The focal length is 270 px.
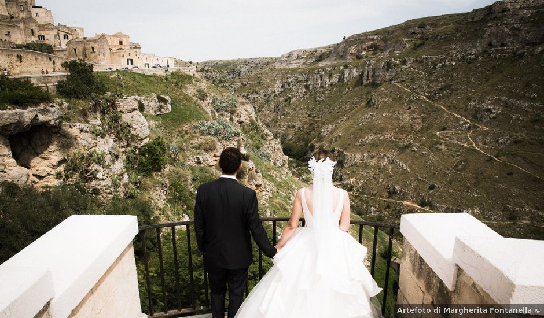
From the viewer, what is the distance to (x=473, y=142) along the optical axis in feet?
140

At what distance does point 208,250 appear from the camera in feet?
10.1

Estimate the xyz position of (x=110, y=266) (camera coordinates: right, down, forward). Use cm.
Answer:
(-158, 105, 262)

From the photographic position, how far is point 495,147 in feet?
134

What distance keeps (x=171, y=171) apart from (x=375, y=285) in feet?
54.4

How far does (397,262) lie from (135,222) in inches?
169

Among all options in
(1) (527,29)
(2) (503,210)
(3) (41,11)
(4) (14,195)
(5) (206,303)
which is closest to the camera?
(5) (206,303)

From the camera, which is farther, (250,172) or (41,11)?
(41,11)

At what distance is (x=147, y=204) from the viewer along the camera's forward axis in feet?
44.0

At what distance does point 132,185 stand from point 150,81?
1471cm

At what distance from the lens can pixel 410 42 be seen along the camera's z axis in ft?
255

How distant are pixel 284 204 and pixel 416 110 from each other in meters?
44.7

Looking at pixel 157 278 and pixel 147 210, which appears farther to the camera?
pixel 147 210

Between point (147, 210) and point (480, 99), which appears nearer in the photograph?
point (147, 210)

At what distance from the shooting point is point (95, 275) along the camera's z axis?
7.53 ft

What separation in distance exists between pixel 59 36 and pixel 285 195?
41.3 meters

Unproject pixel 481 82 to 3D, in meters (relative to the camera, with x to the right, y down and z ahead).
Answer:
(40.04, -14.64, 51.06)

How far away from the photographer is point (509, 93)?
45.5 m

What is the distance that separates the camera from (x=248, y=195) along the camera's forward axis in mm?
2920

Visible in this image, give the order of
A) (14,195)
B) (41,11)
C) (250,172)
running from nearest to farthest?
(14,195)
(250,172)
(41,11)

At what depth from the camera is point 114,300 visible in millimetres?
2713

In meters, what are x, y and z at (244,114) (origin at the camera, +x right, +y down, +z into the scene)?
(-3.39, -5.53, 32.97)

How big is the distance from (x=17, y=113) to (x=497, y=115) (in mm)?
58390
